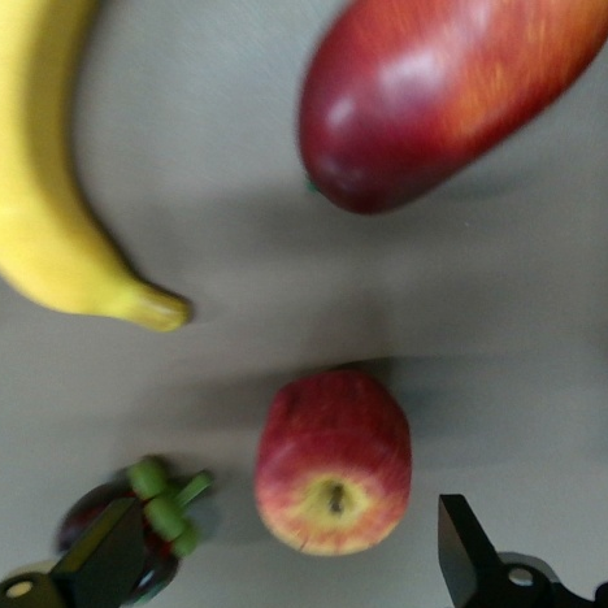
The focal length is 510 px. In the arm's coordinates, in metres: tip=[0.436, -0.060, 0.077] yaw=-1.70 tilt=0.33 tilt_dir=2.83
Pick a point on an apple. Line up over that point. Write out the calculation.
Apple: at (334, 451)
Going straight down, the gripper lands at: (302, 447)
Offset right in the picture ≈ 0.012 m
Offset up in the picture ≈ 0.000 m
Picture right, in the arm's axes = (cos(yaw), sin(yaw)) = (cos(-1.70), sin(-1.70)) = (-0.129, -0.992)
Picture up, in the arm's axes = (-sin(yaw), cos(yaw)) = (0.992, -0.129)
Move = offset right × picture right + offset up × picture up = 0.012 × (-0.129, -0.992) + 0.000 × (0.992, -0.129) = (-0.002, -0.012) m
Goal = tip + move = (0.436, -0.060) + (-0.002, -0.012) = (0.434, -0.072) m
Length of the move = √((-0.002)² + (-0.012)²) = 0.012 m
Lined up before the move (within 0.02 m)? 0.012 < 0.02, so yes
